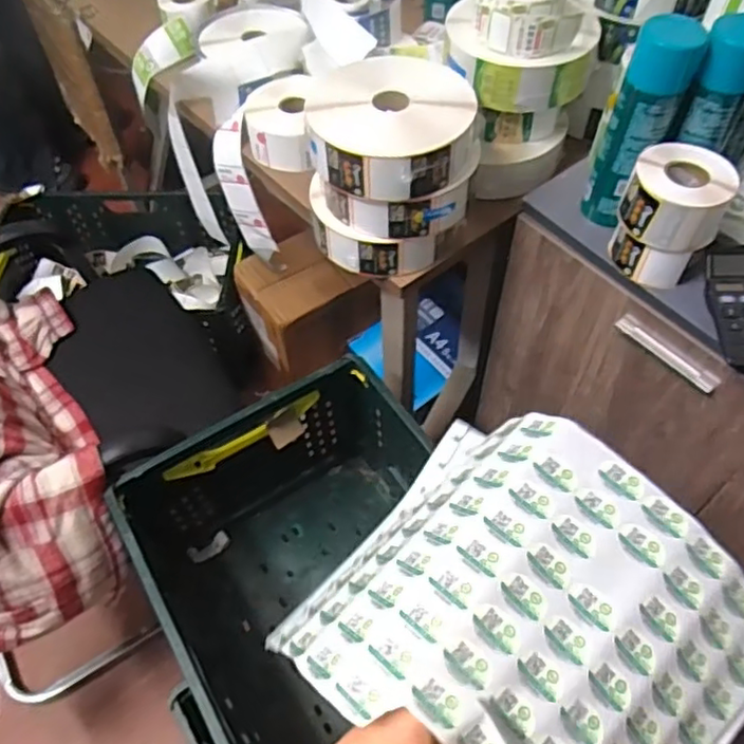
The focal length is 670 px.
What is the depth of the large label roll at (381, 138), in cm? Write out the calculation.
Opposite edges: (304, 117), (476, 117)
Real size ≈ 19.8 cm
Apparent size = 476 − 304 = 172 px
Distance = focal length × real size ÷ apparent size = 670 × 19.8 ÷ 172 = 77.1 cm
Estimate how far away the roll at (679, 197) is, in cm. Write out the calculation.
Opposite edges: (699, 146), (655, 249)
Real size ≈ 12.0 cm
Apparent size = √((699 − 655)² + (249 − 146)²) = 112 px
Distance = focal length × real size ÷ apparent size = 670 × 12.0 ÷ 112 = 71.8 cm
